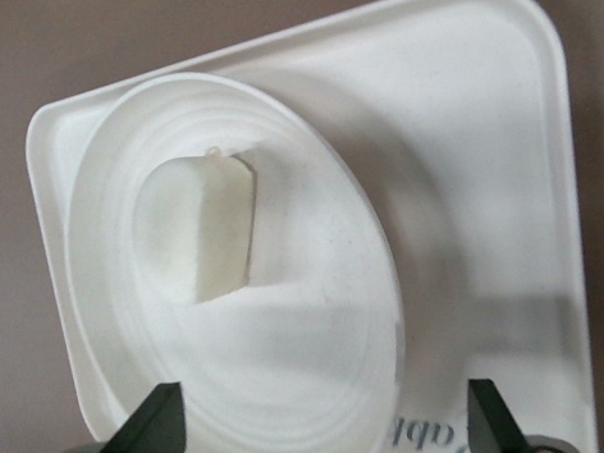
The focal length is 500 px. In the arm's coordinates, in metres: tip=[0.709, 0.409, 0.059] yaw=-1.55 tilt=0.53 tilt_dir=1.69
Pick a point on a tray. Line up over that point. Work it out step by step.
Tray: pixel (434, 86)
Where the gripper would land: (395, 333)
Gap right in the image: about 0.017 m
Gap up in the image: about 0.100 m
Image right, in the arm's axes = (cos(yaw), sin(yaw)) = (cos(-1.55), sin(-1.55)) = (0.021, -1.000)
Image up, in the arm's axes = (-sin(yaw), cos(yaw)) = (1.000, 0.021)
Move = gap right * image right + gap up * image up = 0.017 * (0.021, -1.000) + 0.100 * (1.000, 0.021) = (0.100, -0.015) m
New position = tip + move = (0.709, 0.409) + (0.100, -0.015) = (0.809, 0.394) m
Distance to move = sqrt(0.100^2 + (-0.015)^2) = 0.101 m
Lined up before moving (within 0.02 m)? 0.101 >= 0.02, so no
